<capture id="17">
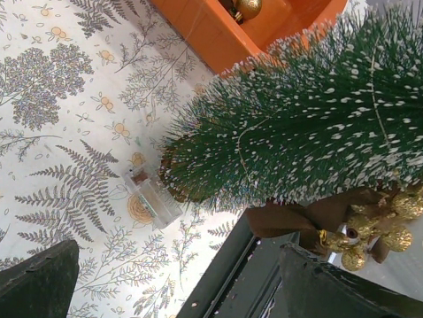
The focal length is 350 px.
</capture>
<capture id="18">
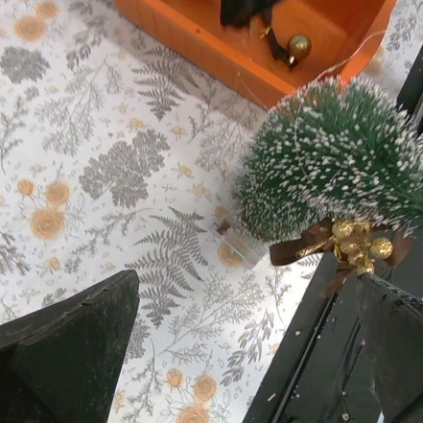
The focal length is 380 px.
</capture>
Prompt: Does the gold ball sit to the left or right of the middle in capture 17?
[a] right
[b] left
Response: [a] right

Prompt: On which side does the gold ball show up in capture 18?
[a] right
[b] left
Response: [a] right

